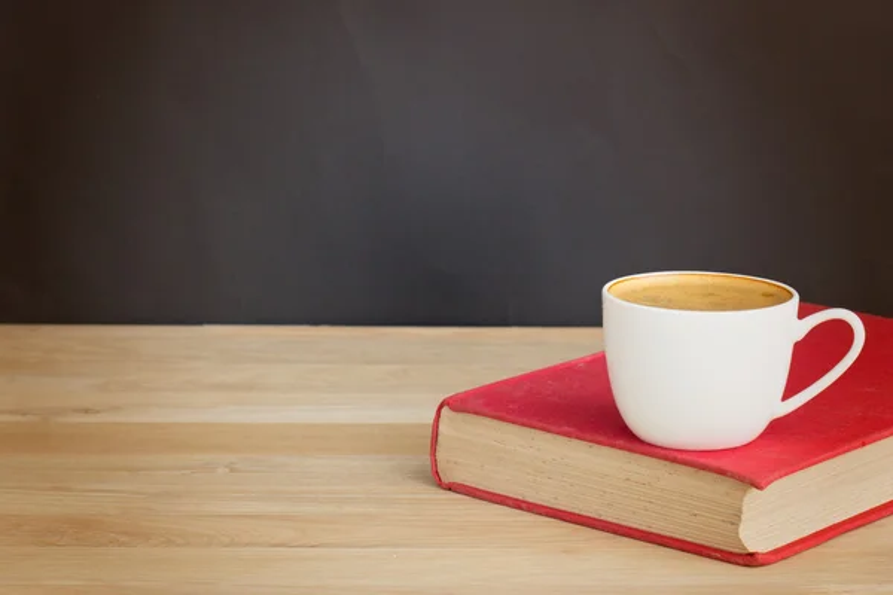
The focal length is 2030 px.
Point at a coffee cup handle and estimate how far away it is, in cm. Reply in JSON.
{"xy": [835, 369], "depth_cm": 87.0}
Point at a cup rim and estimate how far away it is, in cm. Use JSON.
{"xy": [698, 311], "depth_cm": 84.6}
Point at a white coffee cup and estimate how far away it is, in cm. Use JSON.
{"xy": [706, 357], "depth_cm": 82.7}
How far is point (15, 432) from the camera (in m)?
1.034
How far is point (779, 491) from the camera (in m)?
0.823
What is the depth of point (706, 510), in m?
0.827
